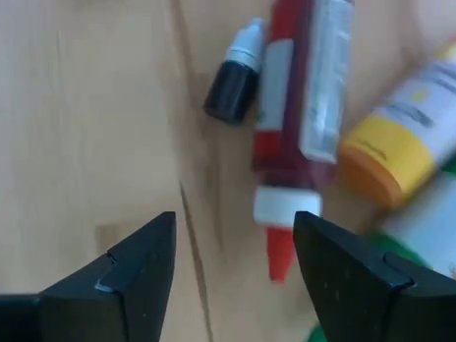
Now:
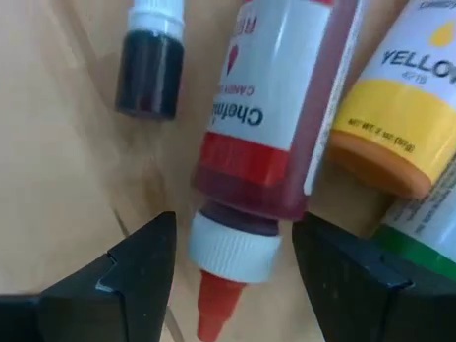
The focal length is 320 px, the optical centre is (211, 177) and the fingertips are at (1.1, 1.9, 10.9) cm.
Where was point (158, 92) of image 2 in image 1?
[235, 102]
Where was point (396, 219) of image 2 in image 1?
[384, 222]
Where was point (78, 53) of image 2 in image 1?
[183, 68]
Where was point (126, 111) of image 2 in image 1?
[210, 111]
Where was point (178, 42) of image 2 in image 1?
[254, 74]
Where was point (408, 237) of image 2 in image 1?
[390, 235]
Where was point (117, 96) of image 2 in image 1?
[206, 102]
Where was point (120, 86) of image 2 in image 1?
[209, 95]
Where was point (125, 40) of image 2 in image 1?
[221, 66]
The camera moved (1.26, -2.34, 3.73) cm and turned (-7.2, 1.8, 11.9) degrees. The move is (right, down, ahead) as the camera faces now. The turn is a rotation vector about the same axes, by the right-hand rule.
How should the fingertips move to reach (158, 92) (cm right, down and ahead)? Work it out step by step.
Match in image 1: (235, 102)
Lens distortion: small
Corrected for the turn = (235, 102) rotated by (7.2, -1.8, -11.9) degrees = (205, 56)
Parallax in x = 205 - 158 = 47 px
Pixels from centre = 205 - 211 = -6 px
Depth = (focal length * move right - pixels from centre * move ahead) / parallax = (320 * 1.26 - (-6) * 3.73) / 47 = (403.2 - (-22.38)) / 47 = 425.58 / 47 = 9.1 cm
Right of the camera = (x - centre x) * depth / focal length = (158 - 211) * 9.1 / 320 = -1.5 cm
Down from the camera = (y - centre y) * depth / focal length = (92 - 177) * 9.1 / 320 = -2.4 cm
Offset = (right, down, depth) - fingertips = (-1.5, -2.4, 9.1) - (1.1, 1.9, 10.9) = (-2.6, -4.3, -1.8) cm
If I closed now, would that point be between the fingertips? no
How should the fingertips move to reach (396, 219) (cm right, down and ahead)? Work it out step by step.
Match in image 1: (384, 222)
Lens distortion: small
Corrected for the turn = (384, 222) rotated by (7.2, -1.8, -11.9) degrees = (372, 147)
Parallax in y = 147 - 219 = -72 px
Pixels from centre = 147 - 177 = -30 px
Depth = (focal length * move down - pixels from centre * move ahead) / parallax = (320 * (-2.34) - (-30) * 3.73) / (-72) = (-748.8 - (-111.9)) / (-72) = -636.9 / (-72) = 8.8 cm
Right of the camera = (x - centre x) * depth / focal length = (396 - 211) * 8.8 / 320 = 5.1 cm
Down from the camera = (y - centre y) * depth / focal length = (219 - 177) * 8.8 / 320 = 1.2 cm
Offset = (right, down, depth) - fingertips = (5.1, 1.2, 8.8) - (1.1, 1.9, 10.9) = (4.0, -0.7, -2.1) cm
If I closed now, would that point be between the fingertips? maybe
